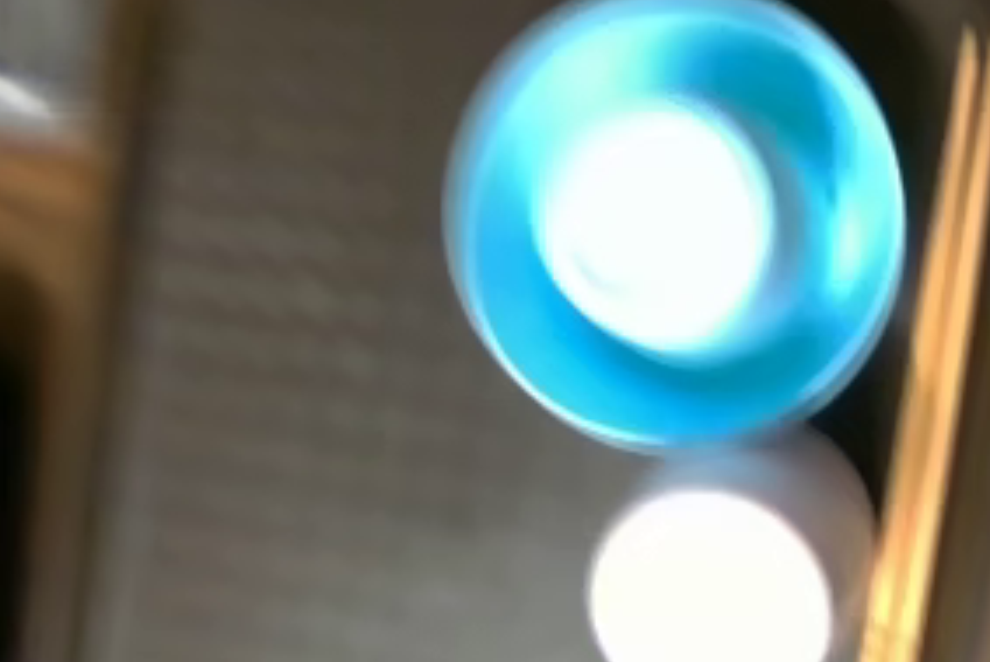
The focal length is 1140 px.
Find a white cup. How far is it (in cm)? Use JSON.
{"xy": [736, 544], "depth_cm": 25.6}
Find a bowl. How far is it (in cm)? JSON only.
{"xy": [673, 180], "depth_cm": 25.5}
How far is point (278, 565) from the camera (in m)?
0.380
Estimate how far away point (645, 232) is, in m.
0.259
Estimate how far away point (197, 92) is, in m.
0.382
